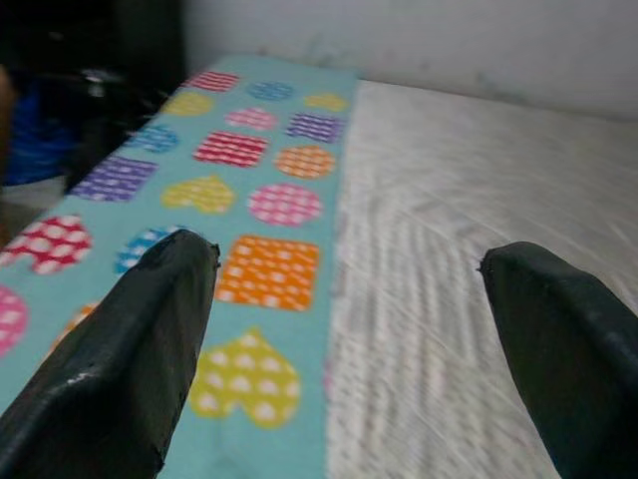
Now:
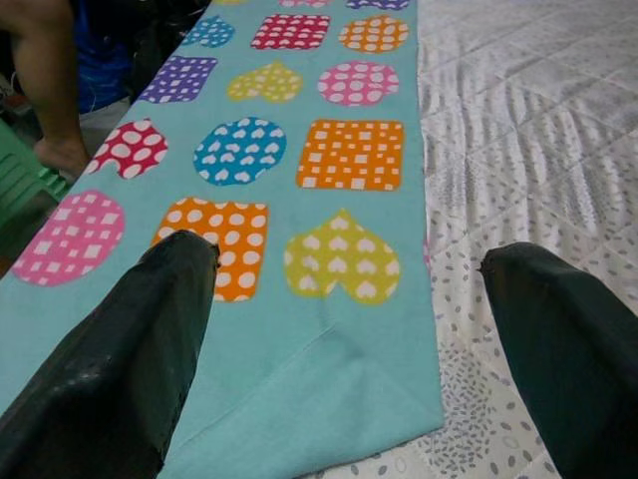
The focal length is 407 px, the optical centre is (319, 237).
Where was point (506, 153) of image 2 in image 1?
[406, 283]
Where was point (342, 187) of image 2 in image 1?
[256, 303]
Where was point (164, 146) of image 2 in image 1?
[87, 244]
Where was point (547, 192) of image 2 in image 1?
[437, 322]
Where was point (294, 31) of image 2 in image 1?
[234, 148]
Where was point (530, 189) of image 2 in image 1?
[423, 318]
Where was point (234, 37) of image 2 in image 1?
[178, 146]
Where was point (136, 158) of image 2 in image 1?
[54, 254]
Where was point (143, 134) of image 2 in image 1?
[67, 229]
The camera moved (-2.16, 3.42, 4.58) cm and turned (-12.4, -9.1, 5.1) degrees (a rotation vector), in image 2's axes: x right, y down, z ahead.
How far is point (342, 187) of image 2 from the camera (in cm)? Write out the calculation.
Same point in image 1: (256, 303)
Lens distortion: small
Without the rotation = (256, 303) rotated by (12.4, 9.1, -5.1) degrees = (324, 216)
Shift in y = 216 − 187 = 29 px
Pixels from centre = 216 − 237 = -21 px
Depth = (focal length × move down − pixels from centre × move ahead) ÷ shift = (407 × 3.42 − (-21) × 4.58) ÷ 29 = (1391.94 − (-96.18)) ÷ 29 = 1488.12 ÷ 29 = 51.3 cm
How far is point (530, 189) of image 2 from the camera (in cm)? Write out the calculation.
Same point in image 1: (423, 318)
Lens distortion: small
Without the rotation = (423, 318) rotated by (12.4, 9.1, -5.1) degrees = (496, 218)
Shift in x = 496 − 530 = -34 px
Pixels from centre = 496 − 319 = 177 px
Depth = (focal length × move right − pixels from centre × move ahead) ÷ shift = (407 × (-2.16) − 177 × 4.58) ÷ (-34) = (-879.12 − 810.66) ÷ (-34) = -1689.78 ÷ (-34) = 49.7 cm
